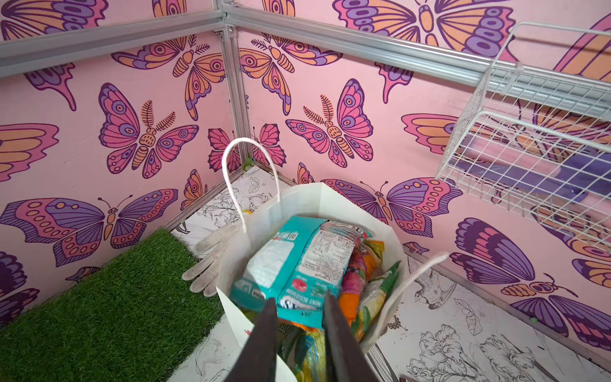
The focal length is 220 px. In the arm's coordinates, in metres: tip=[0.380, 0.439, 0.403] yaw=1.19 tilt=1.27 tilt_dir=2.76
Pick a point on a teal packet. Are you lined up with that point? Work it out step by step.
Teal packet: at (298, 265)
Spot straight below the gripper: (294, 363)
Gap right in the picture ≈ 0.004 m
Gap up in the picture ≈ 0.084 m
Picture right, in the arm's axes = (cos(yaw), sin(yaw)) = (cos(1.19), sin(1.19)) = (0.372, 0.928)
Picture up, in the arm's axes = (-sin(yaw), cos(yaw)) = (-0.928, 0.372)
Move = gap right × picture right + gap up × picture up = 0.004 × (0.372, 0.928) + 0.084 × (-0.928, 0.372) = (-0.076, 0.035) m
Target = tip + move = (0.380, 0.439) + (-0.076, 0.035) = (0.304, 0.474) m
Distance to move = √((-0.076)² + 0.035²) = 0.084 m
Lined up (within 0.02 m)? 0.084 ≥ 0.02, so no
